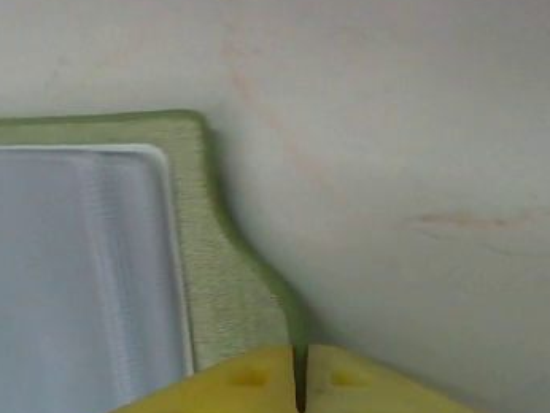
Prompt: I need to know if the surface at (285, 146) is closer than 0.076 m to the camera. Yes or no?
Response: no

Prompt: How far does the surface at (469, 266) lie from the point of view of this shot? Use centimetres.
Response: About 10 cm from the camera.

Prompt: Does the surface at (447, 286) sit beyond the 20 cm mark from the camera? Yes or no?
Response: no

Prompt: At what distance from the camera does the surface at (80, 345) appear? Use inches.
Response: Around 5 in.

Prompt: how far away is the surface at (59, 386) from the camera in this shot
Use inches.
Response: Looks like 5 in.

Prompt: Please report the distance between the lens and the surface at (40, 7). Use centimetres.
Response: Maybe 12 cm.

